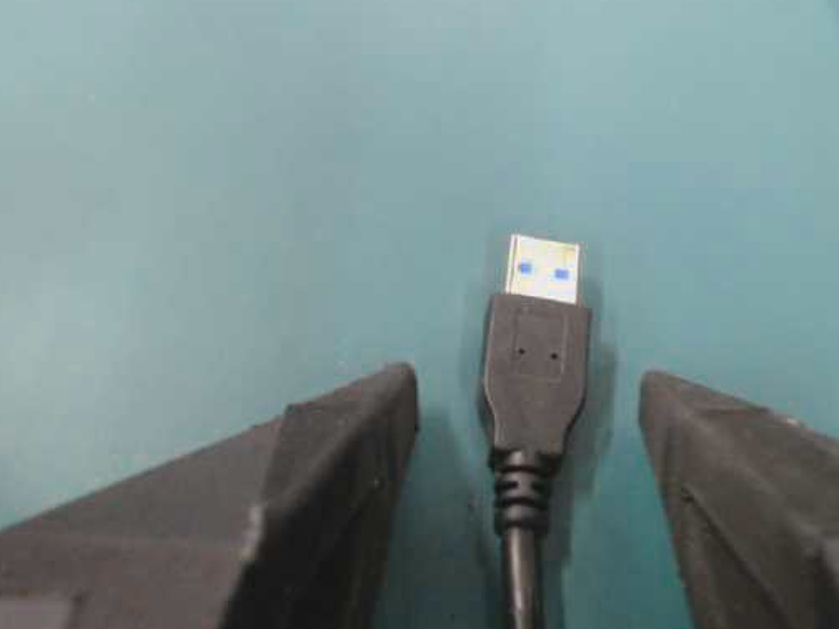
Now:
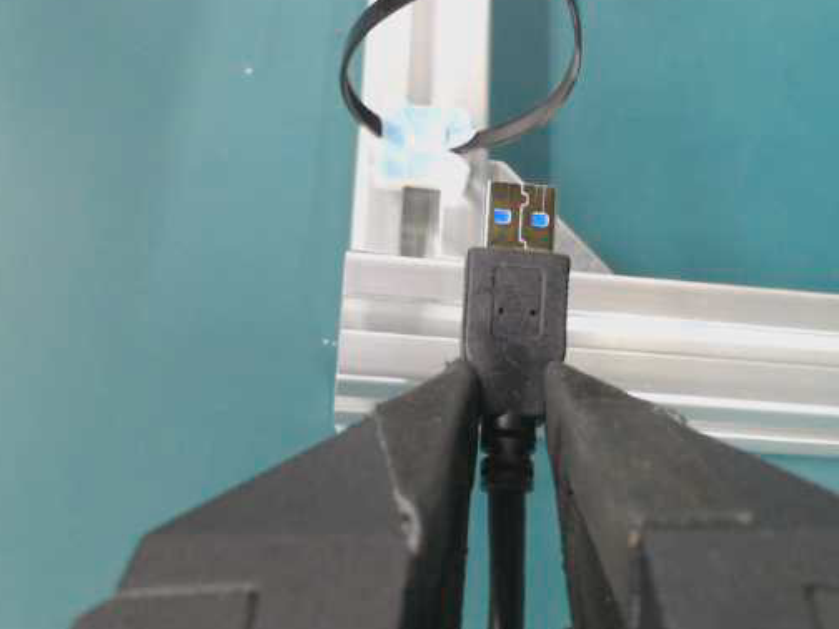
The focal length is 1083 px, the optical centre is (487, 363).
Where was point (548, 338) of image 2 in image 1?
moved
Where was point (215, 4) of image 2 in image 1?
out of view
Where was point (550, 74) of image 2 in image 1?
out of view
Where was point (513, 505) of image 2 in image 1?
moved
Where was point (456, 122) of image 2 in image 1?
out of view
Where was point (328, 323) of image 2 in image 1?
out of view
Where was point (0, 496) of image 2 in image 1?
out of view
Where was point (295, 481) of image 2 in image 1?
on the gripper
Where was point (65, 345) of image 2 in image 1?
out of view
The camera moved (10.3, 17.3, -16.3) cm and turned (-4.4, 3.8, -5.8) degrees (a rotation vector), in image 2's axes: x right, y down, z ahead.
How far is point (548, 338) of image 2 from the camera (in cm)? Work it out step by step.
Same point in image 1: it moved, so can't triangulate
Depth by eye ~ 16.1 cm
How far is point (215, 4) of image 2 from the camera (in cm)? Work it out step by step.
Same point in image 1: out of view, so can't triangulate
Depth by eye ~ 29.0 cm
